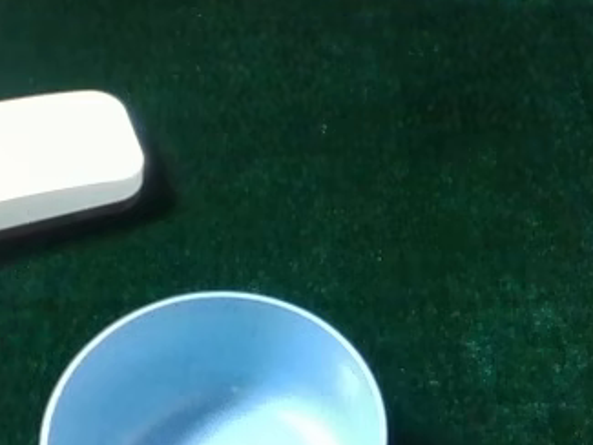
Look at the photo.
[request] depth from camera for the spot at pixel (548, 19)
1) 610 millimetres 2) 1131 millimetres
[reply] 1
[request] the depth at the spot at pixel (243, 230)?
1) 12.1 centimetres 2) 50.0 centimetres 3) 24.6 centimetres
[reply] 2
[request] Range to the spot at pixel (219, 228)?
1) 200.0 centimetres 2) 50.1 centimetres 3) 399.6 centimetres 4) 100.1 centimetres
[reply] 2
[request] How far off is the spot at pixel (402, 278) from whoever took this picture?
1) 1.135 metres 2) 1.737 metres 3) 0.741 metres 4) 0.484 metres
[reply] 4
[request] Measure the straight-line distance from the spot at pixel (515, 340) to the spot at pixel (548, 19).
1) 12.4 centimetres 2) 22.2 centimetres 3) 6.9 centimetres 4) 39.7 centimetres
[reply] 2
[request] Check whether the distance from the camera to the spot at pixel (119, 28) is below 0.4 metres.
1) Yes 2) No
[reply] 2
